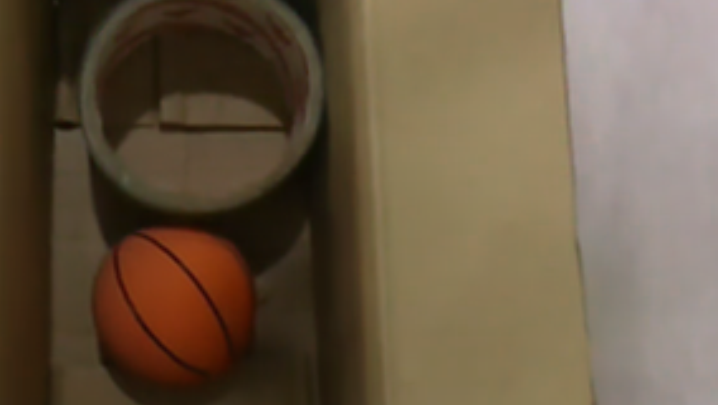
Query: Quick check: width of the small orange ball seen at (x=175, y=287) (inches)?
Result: 2.2 in
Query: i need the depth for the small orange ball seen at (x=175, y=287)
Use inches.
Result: 15.5 in
